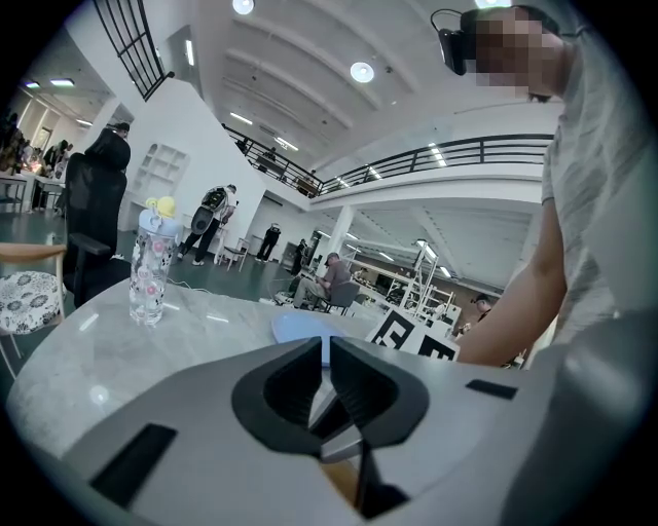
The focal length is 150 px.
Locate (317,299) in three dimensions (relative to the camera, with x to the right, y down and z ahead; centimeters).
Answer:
(-16.8, 64.6, 251.2)

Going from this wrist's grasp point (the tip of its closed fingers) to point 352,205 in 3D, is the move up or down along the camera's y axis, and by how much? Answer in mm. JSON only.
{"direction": "up", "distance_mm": 1355}

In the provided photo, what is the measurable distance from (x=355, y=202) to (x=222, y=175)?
309.7cm

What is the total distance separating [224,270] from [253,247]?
2805mm

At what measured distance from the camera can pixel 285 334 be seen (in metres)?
0.425

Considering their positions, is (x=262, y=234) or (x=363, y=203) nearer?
(x=363, y=203)

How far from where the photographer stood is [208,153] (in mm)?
2519

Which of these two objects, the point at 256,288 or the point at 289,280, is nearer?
the point at 256,288

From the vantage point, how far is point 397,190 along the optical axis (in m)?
2.498

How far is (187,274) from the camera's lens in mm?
1825

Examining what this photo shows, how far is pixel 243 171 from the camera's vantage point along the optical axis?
3045 mm

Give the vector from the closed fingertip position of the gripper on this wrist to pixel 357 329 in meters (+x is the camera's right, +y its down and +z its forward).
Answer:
(0.134, 0.274, 0.583)

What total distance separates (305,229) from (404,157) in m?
4.264

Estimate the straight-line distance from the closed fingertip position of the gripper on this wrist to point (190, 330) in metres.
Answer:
0.355

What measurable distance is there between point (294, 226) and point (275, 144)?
496.3cm

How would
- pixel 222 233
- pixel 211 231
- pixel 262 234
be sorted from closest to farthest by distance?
1. pixel 211 231
2. pixel 222 233
3. pixel 262 234

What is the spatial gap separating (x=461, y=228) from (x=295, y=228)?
5262mm

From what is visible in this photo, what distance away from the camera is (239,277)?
108.21 inches

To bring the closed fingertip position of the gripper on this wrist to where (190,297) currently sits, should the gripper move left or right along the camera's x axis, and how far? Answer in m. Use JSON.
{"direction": "left", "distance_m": 0.409}

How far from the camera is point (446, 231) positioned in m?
3.012

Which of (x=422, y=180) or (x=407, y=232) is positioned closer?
(x=422, y=180)

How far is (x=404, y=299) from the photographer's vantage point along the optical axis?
1.931 meters

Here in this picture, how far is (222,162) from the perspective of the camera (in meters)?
2.751

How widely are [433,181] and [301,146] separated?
7.493 meters

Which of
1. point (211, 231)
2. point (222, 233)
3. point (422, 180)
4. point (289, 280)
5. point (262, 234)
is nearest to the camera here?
point (422, 180)

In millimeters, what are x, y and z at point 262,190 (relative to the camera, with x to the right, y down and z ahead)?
(-1571, -1705, 3433)

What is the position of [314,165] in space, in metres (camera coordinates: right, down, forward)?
(-0.677, -4.851, 7.212)
